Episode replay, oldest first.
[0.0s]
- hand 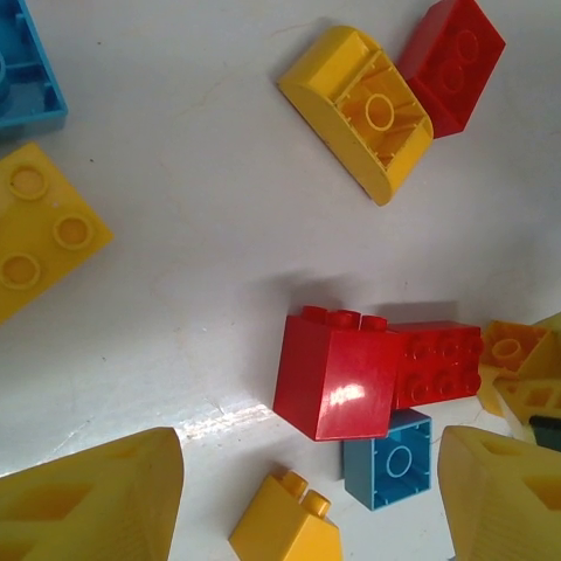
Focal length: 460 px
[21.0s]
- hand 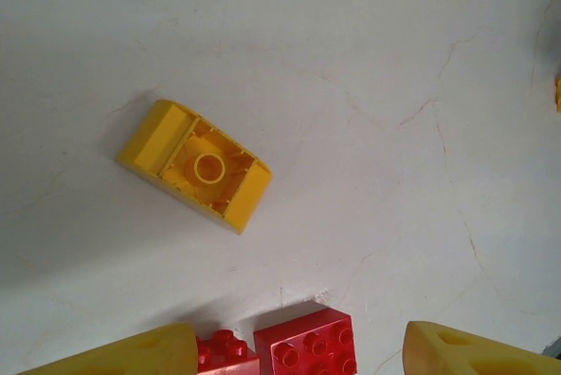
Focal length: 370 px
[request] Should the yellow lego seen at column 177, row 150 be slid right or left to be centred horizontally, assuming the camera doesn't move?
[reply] right
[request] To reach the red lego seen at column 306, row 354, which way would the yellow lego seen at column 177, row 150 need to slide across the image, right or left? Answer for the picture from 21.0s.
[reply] right
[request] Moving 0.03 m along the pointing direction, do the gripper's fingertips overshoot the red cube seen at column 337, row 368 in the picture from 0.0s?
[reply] no
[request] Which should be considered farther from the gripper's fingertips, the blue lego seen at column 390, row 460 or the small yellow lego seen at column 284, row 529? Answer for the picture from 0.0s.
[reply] blue lego
